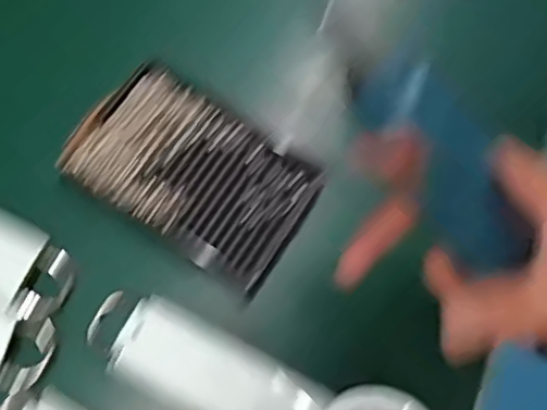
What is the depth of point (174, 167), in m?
0.389
